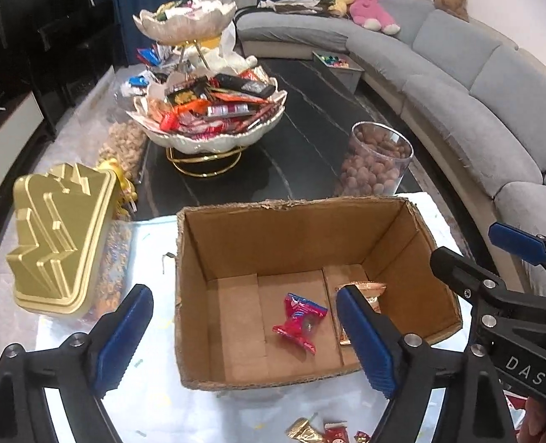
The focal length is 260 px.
Along the viewing direction, how far away is point 74,65 (inches)? No need to be exact.
Answer:
It's about 44in away.
Locate a gold stepped tin and estimate the distance from the camera (inches).
Answer:
59,239, 8in
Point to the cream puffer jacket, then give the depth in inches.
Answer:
This photo doesn't show any cream puffer jacket.
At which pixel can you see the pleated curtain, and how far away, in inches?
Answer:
I can't answer that: there isn't a pleated curtain in the photo.
does the camera sit more than 50in from the dark marbled table @ 307,151
True or false?
Answer:
false
How far off is the open brown cardboard box @ 290,243 from whoever took this picture (inches)? No need to be exact.
Answer:
Its depth is about 11in.
Find the two-tier white shell-shaped stand and give the pixel.
Answer:
206,130
